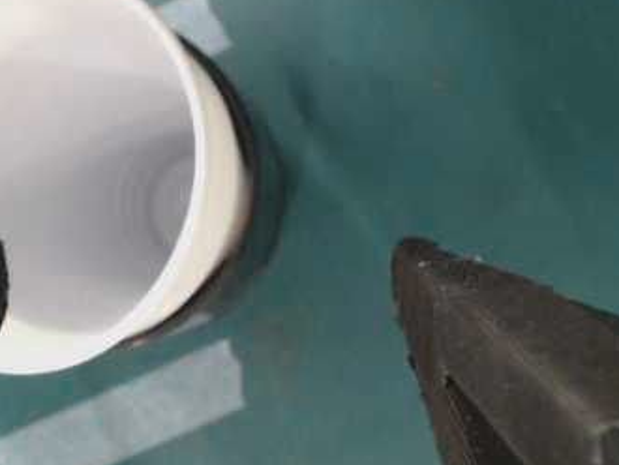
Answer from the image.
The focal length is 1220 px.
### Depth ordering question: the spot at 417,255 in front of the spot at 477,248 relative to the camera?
Yep

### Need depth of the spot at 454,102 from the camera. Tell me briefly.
Roughly 311 millimetres from the viewpoint.

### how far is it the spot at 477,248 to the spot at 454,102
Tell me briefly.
Around 37 millimetres, point to point.

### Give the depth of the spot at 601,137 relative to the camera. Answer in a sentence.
That's 309 millimetres.

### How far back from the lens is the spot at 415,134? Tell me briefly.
Maybe 312 millimetres.

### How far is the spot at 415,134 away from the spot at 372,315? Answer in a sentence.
It comes to 47 millimetres.

